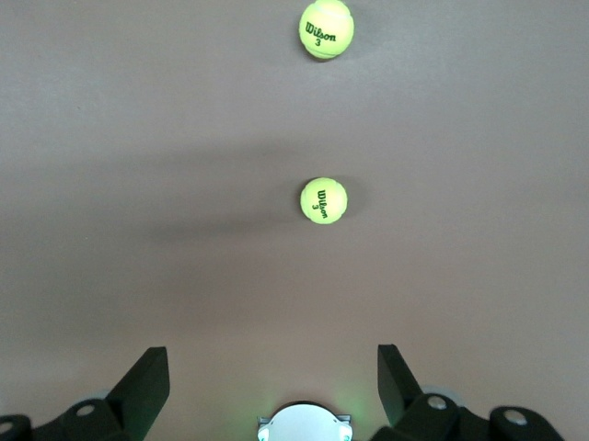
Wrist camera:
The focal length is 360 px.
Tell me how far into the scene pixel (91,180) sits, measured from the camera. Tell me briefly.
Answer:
Depth: 56.4 cm.
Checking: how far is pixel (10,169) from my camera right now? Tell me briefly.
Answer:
Estimated at 56.1 cm.
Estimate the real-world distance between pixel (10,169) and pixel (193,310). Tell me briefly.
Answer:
Close to 37.3 cm.
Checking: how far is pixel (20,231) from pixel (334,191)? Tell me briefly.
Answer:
53.2 cm
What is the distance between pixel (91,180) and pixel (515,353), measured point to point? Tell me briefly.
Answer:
Best guess: 80.0 cm.
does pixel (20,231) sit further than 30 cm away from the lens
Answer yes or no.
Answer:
Yes
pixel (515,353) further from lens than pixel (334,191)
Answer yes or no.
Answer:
Yes
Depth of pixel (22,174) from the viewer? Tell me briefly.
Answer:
Its depth is about 56.3 cm.
